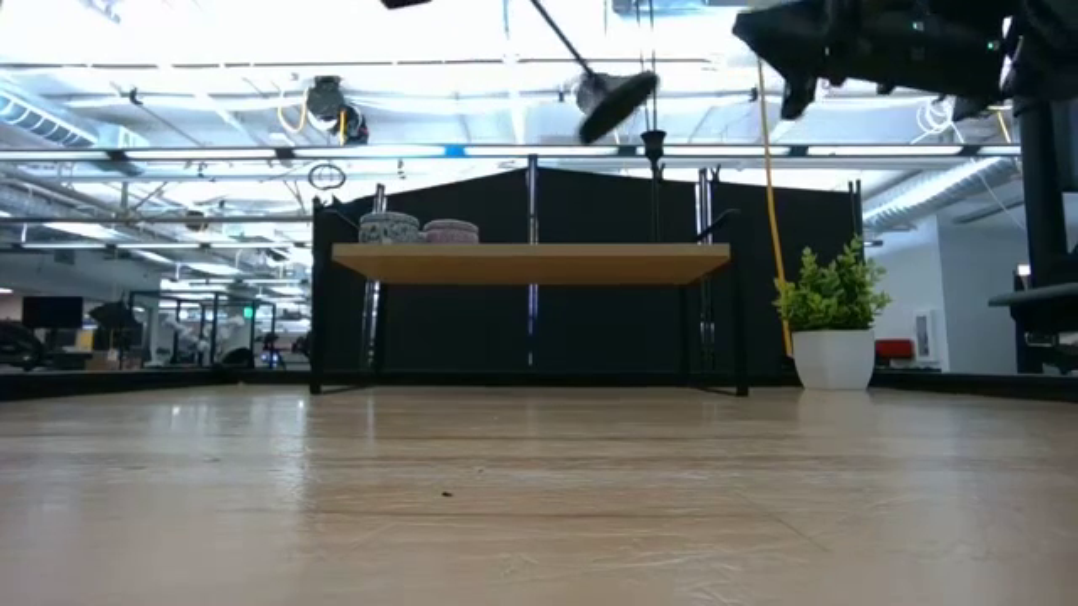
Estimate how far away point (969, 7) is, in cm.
44.9
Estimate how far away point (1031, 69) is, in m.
0.420
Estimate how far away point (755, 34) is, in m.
0.482
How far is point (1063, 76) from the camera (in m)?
0.411
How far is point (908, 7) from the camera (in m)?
0.455
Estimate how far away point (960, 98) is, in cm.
47.0
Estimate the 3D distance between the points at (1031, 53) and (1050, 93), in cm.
4.7
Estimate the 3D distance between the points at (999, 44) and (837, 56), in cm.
11.3
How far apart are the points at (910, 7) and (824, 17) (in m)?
0.081
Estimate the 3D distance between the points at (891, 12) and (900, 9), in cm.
1.0
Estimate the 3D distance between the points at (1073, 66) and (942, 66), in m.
0.079
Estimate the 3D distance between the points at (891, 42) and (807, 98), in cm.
8.4
